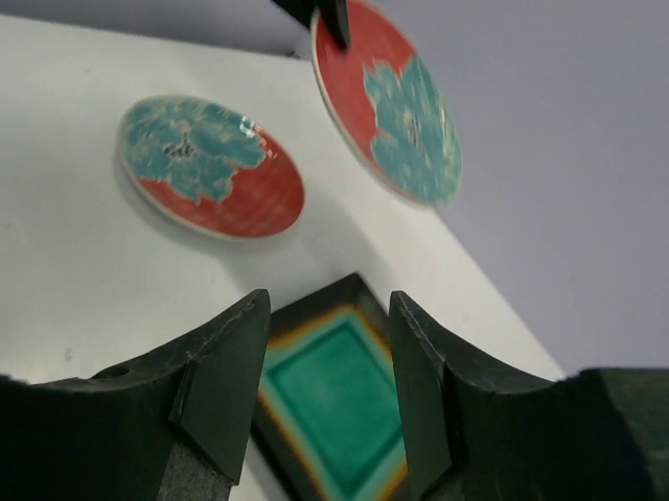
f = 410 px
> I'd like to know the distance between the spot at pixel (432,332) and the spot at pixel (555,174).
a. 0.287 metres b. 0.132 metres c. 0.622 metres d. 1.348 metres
c
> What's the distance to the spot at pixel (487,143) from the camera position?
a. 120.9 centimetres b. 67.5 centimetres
b
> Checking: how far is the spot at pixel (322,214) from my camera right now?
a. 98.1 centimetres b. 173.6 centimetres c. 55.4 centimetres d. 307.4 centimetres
c
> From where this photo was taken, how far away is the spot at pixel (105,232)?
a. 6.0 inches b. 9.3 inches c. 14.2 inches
c
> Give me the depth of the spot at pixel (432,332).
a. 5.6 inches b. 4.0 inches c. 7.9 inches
b
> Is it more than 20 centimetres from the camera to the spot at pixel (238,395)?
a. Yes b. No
b
